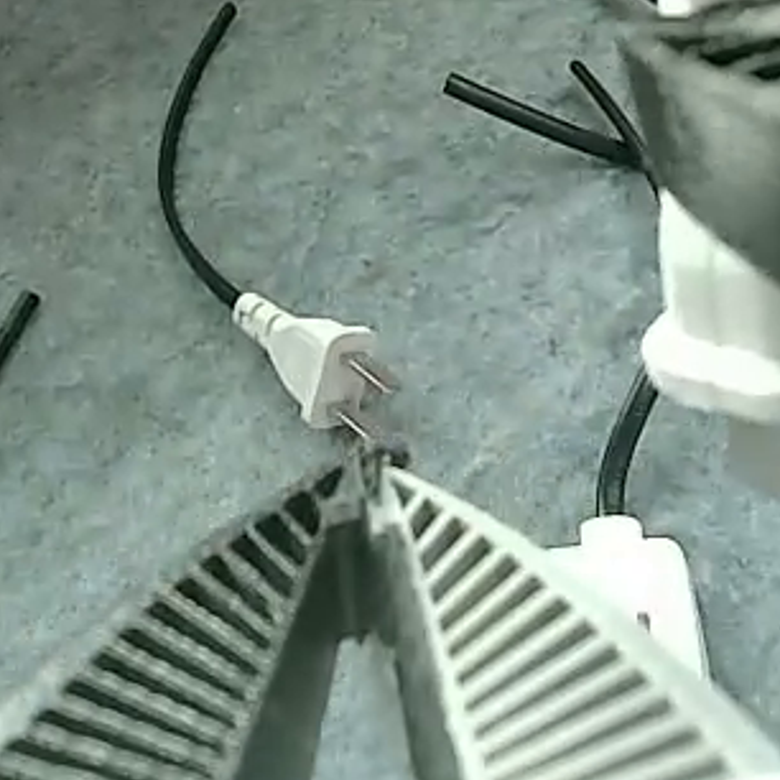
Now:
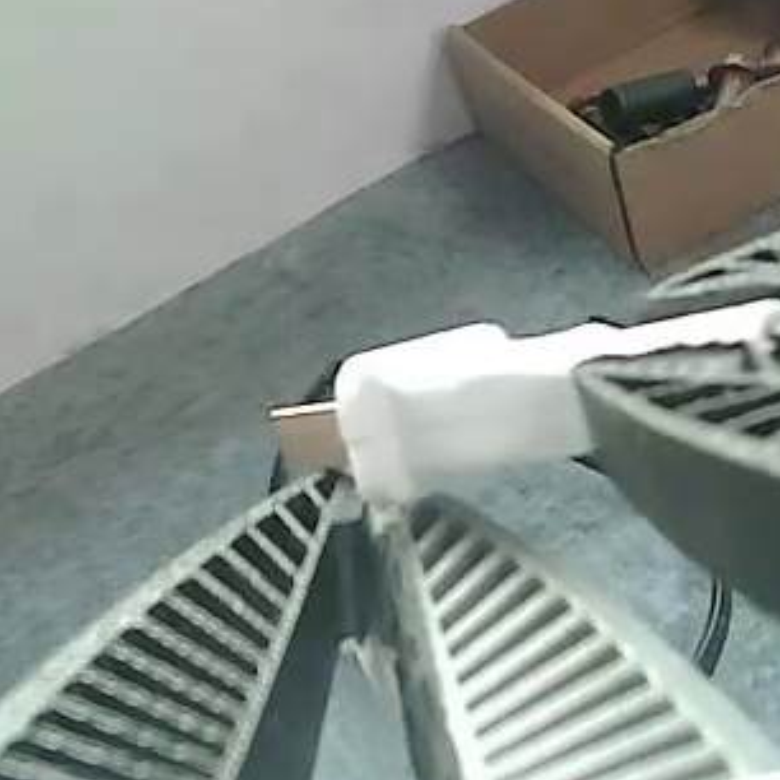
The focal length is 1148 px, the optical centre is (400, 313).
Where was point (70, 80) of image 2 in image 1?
out of view
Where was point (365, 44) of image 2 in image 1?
out of view
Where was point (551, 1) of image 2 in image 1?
out of view
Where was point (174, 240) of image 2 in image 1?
out of view
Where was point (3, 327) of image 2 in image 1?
out of view
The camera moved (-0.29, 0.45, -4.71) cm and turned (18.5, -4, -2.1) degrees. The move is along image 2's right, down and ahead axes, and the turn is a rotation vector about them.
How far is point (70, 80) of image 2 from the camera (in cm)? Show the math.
In image 1: out of view, so can't triangulate
Depth by eye ≈ 44.3 cm
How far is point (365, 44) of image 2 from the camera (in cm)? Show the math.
In image 1: out of view, so can't triangulate
Depth by eye ≈ 48.5 cm
